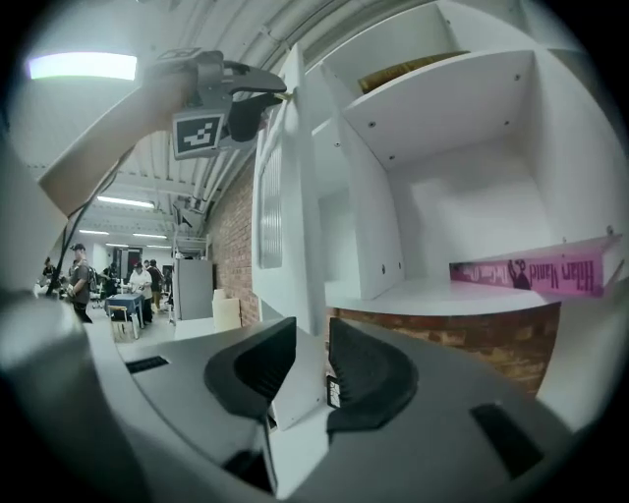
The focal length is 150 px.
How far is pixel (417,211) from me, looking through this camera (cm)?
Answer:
Looks like 32.5 cm.
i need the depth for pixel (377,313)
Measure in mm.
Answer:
Looks like 445 mm.
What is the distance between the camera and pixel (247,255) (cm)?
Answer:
Roughly 119.6 cm.
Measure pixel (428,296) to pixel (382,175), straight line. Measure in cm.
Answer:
The distance is about 30.4 cm.
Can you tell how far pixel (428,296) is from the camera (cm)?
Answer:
Depth: 14.9 cm.
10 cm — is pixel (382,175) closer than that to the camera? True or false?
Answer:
false
